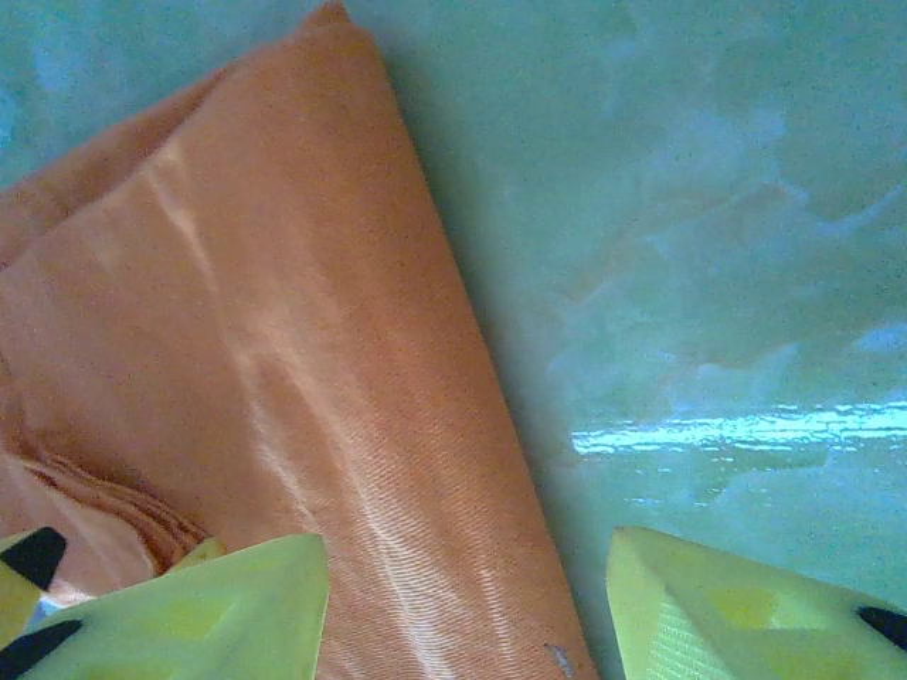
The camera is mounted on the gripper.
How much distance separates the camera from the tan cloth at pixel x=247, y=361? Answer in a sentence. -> Its depth is about 18.1 centimeters.
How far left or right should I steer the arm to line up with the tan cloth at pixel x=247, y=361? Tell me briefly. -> For the tan cloth at pixel x=247, y=361: 7.1 centimeters left.
